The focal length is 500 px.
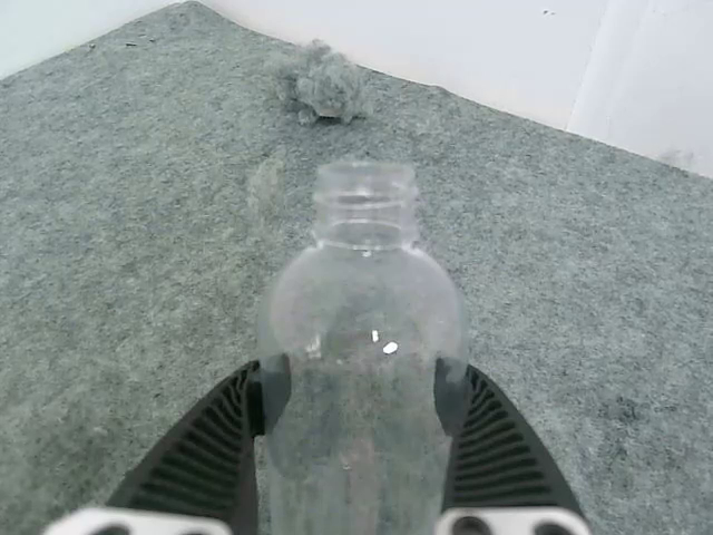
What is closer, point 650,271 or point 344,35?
point 650,271

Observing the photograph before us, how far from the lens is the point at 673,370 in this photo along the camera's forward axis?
20.5cm

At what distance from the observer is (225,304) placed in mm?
228

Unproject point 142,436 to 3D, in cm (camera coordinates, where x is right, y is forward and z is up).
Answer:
(-8.1, 19.4, -6.5)

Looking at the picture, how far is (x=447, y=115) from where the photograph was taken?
1.011 ft

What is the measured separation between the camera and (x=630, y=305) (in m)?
0.22

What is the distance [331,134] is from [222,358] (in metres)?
0.15

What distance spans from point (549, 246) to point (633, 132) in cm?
10.4

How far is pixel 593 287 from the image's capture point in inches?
9.02

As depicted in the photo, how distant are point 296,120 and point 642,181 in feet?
0.65

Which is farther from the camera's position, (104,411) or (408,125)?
(408,125)

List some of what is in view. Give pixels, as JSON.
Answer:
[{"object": "open bottle", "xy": [362, 323]}]

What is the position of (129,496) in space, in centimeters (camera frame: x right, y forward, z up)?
(-3.4, 7.8, -3.5)

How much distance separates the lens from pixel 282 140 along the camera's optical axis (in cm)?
30.0

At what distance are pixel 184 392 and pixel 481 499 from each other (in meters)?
0.15

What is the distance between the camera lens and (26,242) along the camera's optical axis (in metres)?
0.26

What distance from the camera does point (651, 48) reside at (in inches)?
10.22
